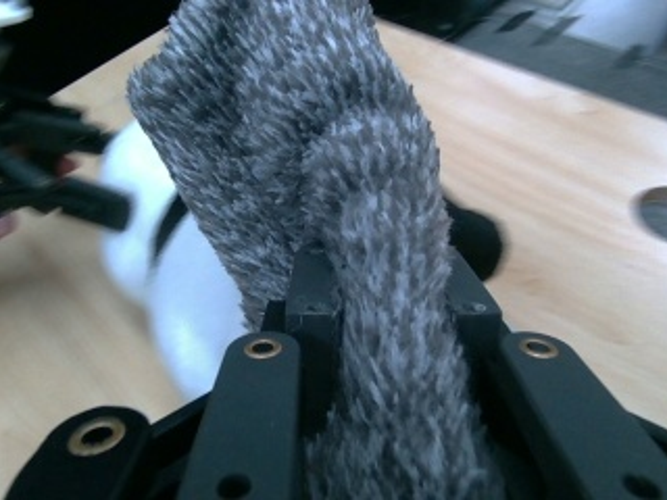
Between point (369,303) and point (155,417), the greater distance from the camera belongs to point (155,417).
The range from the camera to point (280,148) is 107mm.
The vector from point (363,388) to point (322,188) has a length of 40mm.
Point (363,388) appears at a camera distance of 72mm.
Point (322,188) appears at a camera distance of 92mm.
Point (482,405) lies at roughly 74mm from the camera.
